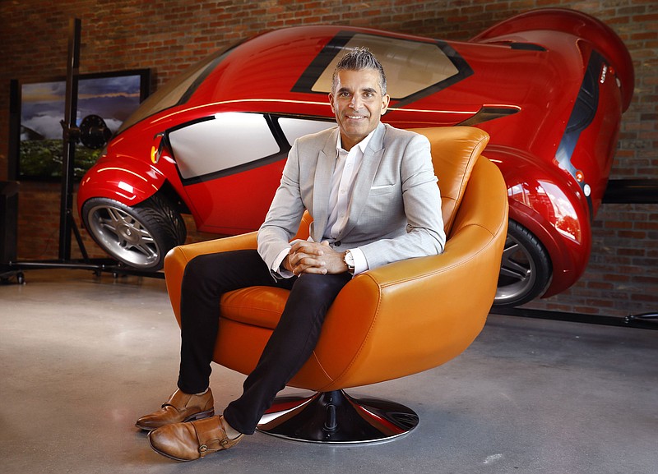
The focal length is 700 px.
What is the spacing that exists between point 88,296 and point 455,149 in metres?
3.04

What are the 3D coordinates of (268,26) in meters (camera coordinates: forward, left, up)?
(5.64, 0.49, 1.70)

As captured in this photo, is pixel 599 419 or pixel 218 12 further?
pixel 218 12

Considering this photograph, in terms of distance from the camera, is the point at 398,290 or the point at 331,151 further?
the point at 331,151

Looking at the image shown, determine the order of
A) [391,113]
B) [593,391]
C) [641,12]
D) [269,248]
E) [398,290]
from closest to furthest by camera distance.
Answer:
[398,290]
[269,248]
[593,391]
[391,113]
[641,12]

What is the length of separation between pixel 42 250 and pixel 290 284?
5544 mm

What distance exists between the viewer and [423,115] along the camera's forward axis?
3400mm

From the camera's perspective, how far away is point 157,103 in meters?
4.15

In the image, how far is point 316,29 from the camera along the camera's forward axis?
3869 millimetres

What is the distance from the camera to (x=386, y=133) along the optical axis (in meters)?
2.01

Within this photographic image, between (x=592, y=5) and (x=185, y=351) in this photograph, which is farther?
(x=592, y=5)

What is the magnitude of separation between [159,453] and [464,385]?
126 cm

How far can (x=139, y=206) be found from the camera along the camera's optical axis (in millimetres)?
4031

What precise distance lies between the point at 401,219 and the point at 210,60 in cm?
258

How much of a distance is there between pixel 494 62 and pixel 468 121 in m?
0.36

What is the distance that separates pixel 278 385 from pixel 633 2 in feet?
12.0

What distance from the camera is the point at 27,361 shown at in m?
2.74

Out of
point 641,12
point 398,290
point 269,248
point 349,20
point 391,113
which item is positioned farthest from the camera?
point 349,20

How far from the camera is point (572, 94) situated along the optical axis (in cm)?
321

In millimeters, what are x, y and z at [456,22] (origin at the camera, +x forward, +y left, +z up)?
(4824, -885, 1485)

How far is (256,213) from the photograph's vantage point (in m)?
3.85

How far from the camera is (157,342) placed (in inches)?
125

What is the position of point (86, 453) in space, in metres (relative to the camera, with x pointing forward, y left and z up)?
(1.79, 0.62, -0.56)
